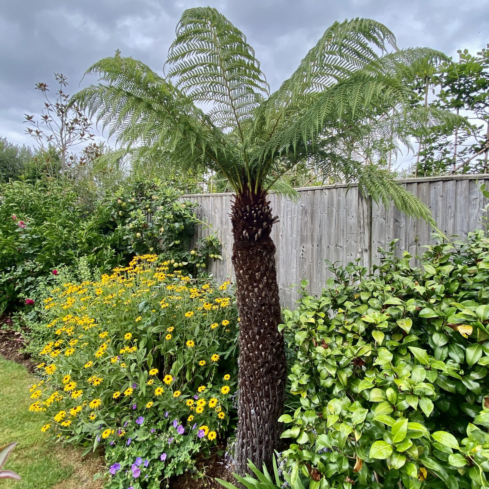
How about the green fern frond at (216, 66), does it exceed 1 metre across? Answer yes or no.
No
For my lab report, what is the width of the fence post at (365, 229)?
0.11 metres
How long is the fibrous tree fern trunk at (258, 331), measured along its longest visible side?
1.54 metres
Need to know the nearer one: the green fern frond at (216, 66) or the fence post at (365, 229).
The green fern frond
